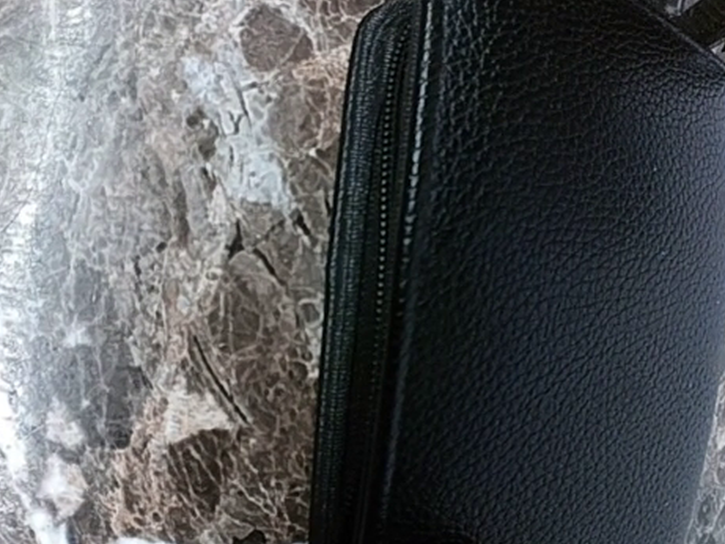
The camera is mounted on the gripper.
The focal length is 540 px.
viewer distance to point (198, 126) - 10.9 centimeters
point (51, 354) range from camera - 10.0 centimeters
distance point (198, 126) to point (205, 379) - 5.4 centimeters
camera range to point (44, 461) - 9.8 centimeters
